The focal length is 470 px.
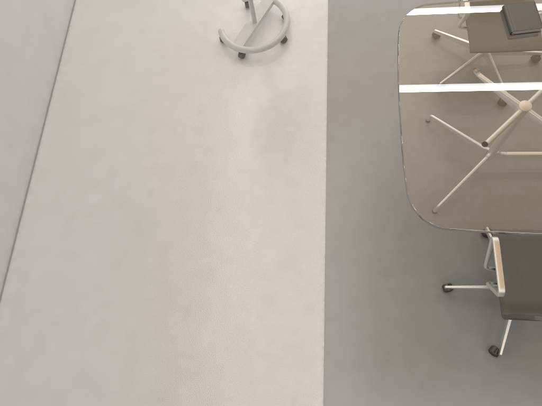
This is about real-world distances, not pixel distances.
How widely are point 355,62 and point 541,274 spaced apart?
1.88 meters

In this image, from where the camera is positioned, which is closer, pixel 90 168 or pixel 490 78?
pixel 490 78

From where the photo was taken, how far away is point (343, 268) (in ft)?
9.42

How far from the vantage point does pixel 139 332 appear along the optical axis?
288cm

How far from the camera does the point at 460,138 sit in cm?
231

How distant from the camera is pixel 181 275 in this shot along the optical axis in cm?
298

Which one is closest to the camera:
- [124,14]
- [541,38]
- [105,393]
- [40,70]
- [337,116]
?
[541,38]

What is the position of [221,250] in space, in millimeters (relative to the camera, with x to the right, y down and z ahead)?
(-317, 303, 3005)

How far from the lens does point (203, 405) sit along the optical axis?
2.69 meters

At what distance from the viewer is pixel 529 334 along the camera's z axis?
262 cm

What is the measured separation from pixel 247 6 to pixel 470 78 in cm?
194

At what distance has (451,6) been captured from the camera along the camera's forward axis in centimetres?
260

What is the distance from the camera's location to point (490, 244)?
2250 mm

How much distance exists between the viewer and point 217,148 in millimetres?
3271

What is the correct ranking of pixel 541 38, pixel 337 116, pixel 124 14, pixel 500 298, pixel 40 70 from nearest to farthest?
pixel 500 298 < pixel 541 38 < pixel 337 116 < pixel 40 70 < pixel 124 14

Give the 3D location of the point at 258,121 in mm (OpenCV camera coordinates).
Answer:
(-88, -577, 3310)

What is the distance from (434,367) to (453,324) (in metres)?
0.27

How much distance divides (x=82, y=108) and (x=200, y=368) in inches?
82.6

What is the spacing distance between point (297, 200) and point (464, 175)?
1.12 meters

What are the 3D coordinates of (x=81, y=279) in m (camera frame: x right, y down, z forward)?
(-1.23, 0.50, 3.04)

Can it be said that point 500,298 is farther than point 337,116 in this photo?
No

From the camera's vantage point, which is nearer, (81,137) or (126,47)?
(81,137)

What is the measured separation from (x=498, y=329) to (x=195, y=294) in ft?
5.85
